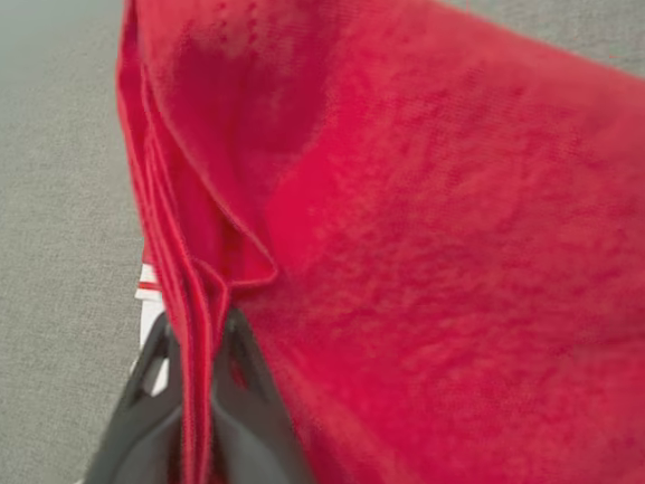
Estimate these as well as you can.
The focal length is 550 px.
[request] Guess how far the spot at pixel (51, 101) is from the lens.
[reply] 0.404 m.
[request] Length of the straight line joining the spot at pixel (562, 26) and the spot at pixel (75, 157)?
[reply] 0.275 m.
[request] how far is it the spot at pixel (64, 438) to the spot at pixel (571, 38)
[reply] 0.276 m.
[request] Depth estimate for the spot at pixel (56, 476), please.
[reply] 0.233 m.
